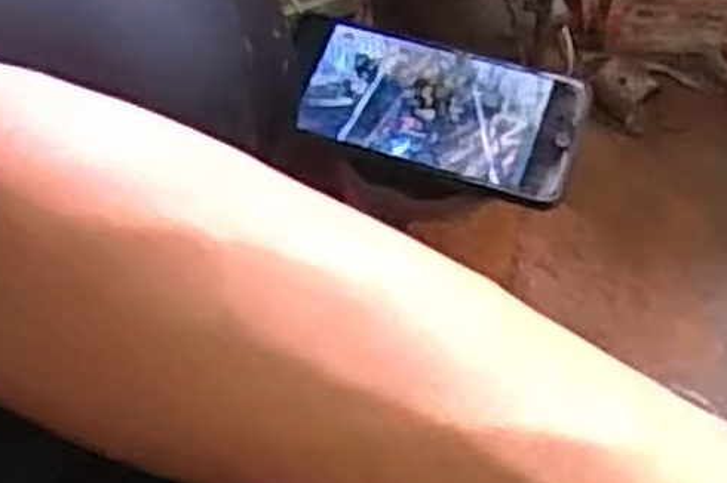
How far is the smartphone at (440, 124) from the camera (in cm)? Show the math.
Edge pixels: (303, 80), (576, 146)
True span across the view ≈ 14.9 cm
Apparent span = sqrt((576 - 303)^2 + (146 - 80)^2) = 281 px
Focal length ≈ 1130 px
Distance = focal length * true span / apparent span = 1130 * 14.9 / 281 = 59.9 cm
